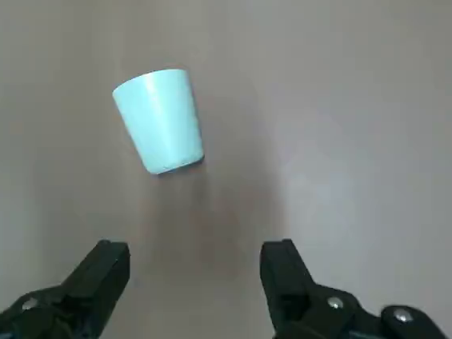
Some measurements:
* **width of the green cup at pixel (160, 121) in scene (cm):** 6.6
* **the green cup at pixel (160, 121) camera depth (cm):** 27.2
